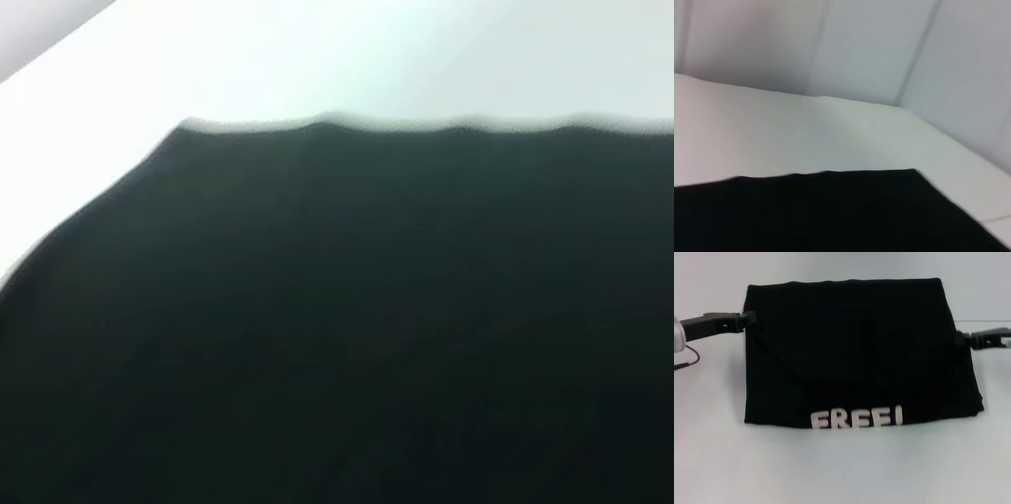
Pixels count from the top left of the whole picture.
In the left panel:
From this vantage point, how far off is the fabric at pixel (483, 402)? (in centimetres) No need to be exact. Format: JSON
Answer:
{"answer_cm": 41}
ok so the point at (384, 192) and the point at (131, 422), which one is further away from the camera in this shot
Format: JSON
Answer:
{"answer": "point at (384, 192)"}
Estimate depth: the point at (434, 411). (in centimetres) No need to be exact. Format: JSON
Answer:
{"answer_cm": 42}
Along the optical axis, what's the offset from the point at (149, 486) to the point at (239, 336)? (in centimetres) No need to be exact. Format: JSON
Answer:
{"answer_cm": 7}
